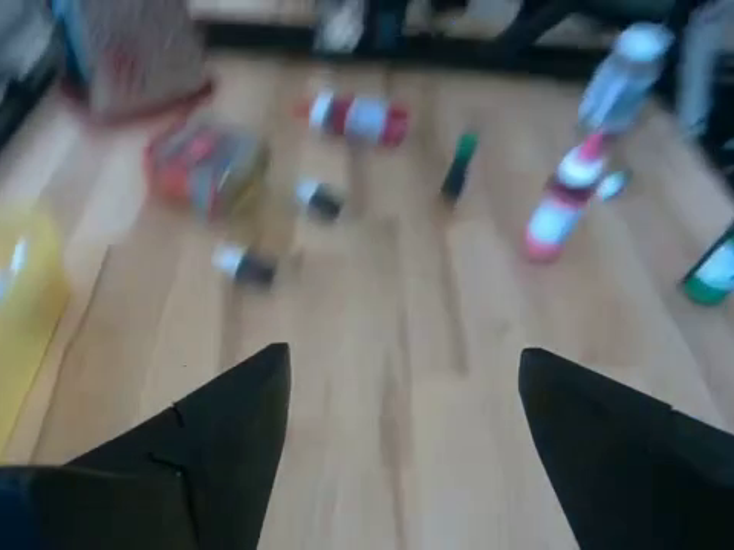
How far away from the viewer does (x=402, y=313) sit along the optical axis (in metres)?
0.377

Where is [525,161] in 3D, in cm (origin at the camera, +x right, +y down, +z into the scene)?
(16.7, -12.0, 52.3)

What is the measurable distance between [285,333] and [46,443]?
158 mm

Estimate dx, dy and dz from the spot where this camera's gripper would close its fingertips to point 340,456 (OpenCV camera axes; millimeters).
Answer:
(-25, 91, 192)

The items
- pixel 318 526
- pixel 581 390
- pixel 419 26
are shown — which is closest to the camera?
pixel 581 390

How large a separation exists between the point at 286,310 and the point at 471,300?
0.145 m

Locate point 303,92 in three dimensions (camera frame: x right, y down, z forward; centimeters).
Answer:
(-7.2, -20.9, 56.6)

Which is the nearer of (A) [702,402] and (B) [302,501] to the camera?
(B) [302,501]

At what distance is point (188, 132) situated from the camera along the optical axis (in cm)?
42.6

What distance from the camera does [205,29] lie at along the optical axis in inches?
23.95

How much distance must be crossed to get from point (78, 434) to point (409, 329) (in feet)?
0.739

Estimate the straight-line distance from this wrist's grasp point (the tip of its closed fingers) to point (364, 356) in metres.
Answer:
0.243

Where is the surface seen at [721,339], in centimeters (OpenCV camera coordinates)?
(28.1, 5.2, 39.2)

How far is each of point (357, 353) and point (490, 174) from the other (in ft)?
0.831

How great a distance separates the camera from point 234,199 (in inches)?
16.44

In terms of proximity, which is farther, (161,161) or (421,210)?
(421,210)

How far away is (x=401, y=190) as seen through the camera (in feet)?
1.549

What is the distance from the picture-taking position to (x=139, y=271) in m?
0.377

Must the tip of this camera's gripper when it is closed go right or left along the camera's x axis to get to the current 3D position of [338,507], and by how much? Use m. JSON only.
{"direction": "left", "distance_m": 0.025}

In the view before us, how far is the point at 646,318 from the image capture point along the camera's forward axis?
1.308ft

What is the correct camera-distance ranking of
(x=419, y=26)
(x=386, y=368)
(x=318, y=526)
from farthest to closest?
1. (x=419, y=26)
2. (x=386, y=368)
3. (x=318, y=526)

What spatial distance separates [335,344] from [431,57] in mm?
436

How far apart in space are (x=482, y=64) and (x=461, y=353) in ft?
1.422

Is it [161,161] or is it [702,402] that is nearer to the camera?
[702,402]

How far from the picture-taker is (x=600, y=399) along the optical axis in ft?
0.259

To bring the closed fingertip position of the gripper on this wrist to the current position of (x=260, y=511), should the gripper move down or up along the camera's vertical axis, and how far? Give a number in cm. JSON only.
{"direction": "down", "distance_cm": 2.2}

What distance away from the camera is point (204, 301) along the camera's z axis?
36.5 cm
